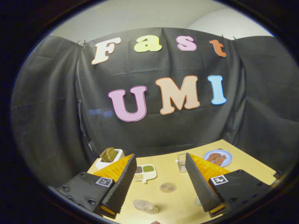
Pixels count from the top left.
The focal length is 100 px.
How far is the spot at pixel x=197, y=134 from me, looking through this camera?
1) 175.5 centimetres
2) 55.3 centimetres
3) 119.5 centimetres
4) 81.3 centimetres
4)
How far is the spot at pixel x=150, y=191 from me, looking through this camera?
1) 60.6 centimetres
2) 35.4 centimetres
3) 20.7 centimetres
2)
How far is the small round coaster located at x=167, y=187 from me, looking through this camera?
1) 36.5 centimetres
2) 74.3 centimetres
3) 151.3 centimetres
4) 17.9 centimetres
1)
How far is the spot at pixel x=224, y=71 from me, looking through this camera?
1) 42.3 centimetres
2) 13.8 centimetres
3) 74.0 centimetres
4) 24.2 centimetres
3)
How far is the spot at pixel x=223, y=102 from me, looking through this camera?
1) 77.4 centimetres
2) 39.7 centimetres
1)
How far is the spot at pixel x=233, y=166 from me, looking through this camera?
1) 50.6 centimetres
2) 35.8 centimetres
2)
